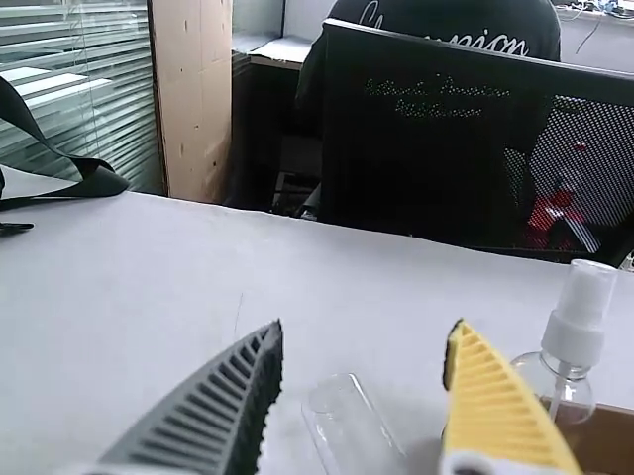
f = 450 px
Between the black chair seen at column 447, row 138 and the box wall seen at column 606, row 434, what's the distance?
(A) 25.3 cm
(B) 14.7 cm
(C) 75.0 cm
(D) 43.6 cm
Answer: D
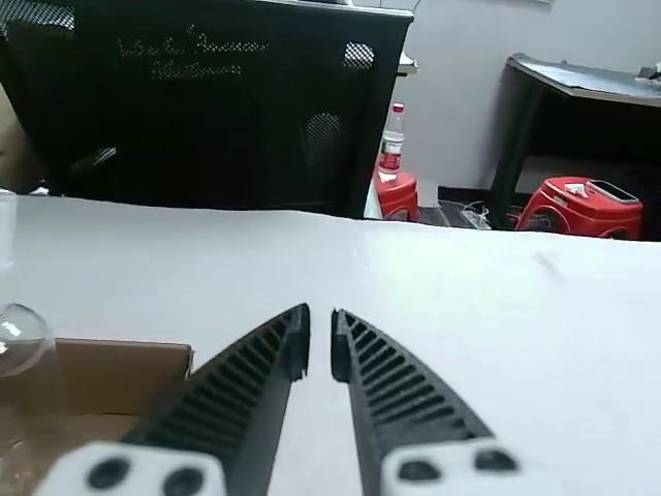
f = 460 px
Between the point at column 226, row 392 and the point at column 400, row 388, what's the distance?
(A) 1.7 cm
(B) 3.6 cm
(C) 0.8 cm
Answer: B
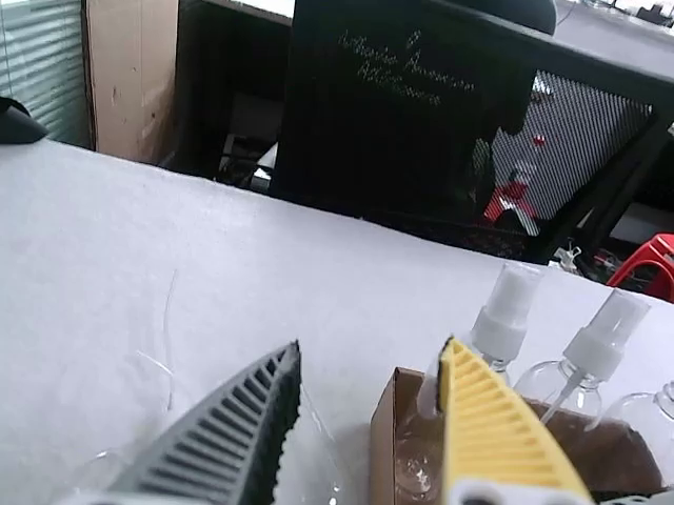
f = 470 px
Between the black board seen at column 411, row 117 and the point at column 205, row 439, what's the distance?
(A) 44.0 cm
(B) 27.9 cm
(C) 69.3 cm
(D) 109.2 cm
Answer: C
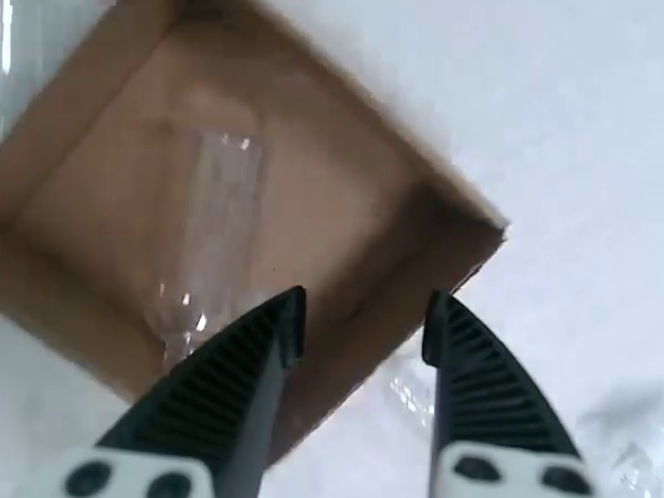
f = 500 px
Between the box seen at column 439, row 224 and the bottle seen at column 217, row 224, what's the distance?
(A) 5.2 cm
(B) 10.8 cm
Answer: B
